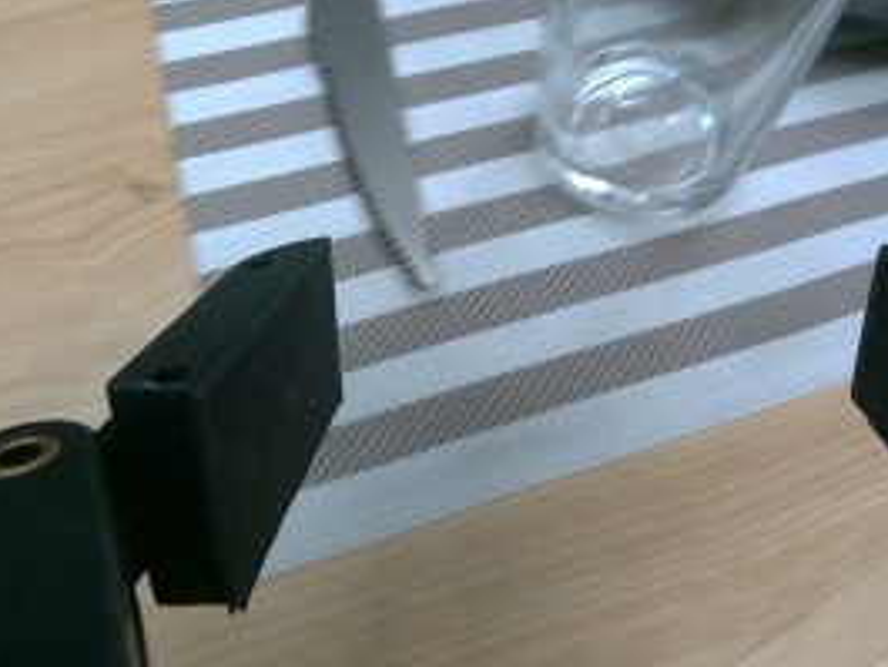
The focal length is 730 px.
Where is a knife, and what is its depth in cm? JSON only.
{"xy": [366, 82], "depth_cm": 19.7}
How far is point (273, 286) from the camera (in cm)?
8.4
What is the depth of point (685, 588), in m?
0.148
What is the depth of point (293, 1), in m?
0.212
